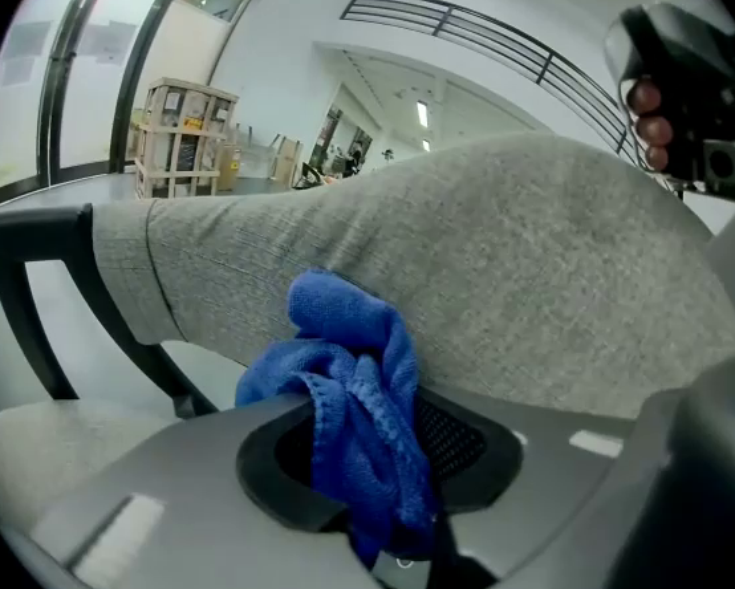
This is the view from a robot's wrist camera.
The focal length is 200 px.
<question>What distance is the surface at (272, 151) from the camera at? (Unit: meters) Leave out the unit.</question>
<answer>2.537</answer>
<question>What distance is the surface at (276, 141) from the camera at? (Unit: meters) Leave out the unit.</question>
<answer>2.429</answer>
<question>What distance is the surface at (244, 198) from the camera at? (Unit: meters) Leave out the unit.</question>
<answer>0.112</answer>
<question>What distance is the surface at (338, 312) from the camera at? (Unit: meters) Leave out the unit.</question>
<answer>0.100</answer>
